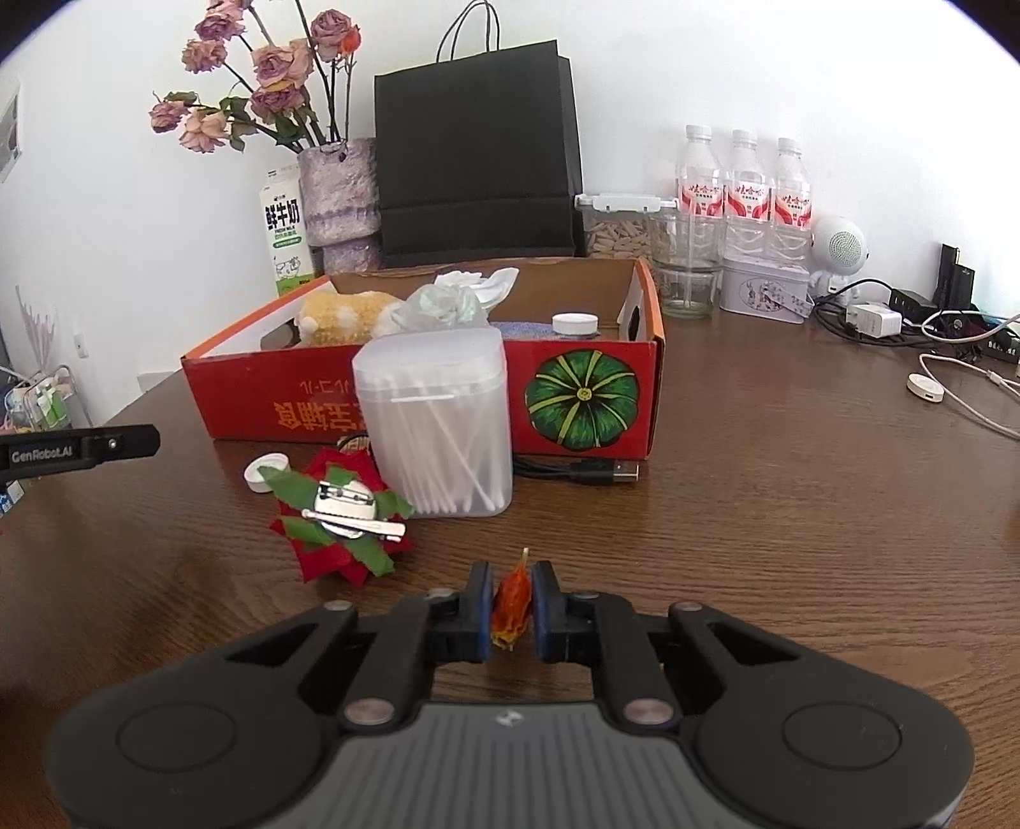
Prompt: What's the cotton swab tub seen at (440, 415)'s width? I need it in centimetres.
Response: about 6.4 cm

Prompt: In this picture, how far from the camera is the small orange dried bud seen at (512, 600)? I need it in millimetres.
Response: about 128 mm

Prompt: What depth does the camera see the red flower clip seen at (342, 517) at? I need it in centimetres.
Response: about 19.3 cm

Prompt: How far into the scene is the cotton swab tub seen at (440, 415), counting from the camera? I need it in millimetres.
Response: about 197 mm

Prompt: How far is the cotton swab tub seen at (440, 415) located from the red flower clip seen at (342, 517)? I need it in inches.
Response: about 2.4 in

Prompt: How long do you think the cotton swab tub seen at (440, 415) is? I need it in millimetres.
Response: about 90 mm

